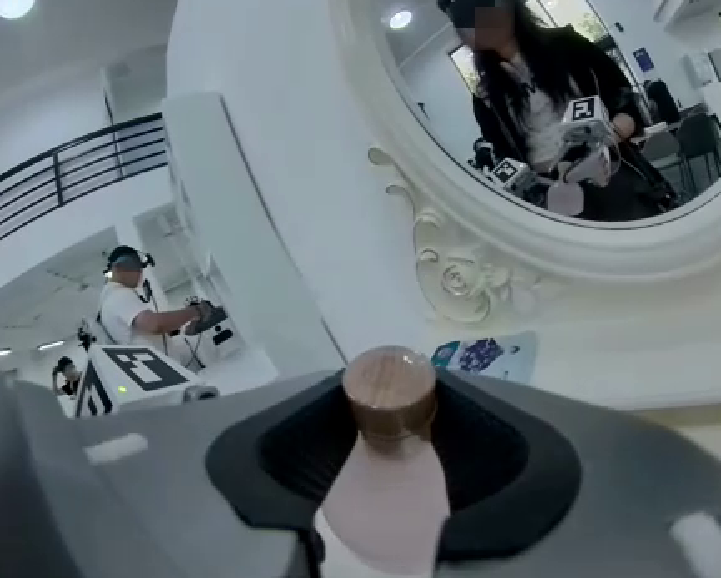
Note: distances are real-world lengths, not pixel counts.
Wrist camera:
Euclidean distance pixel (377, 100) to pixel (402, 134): 2.4 inches
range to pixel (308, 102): 17.5 inches
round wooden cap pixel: (390, 397)
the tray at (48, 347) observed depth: Not in view
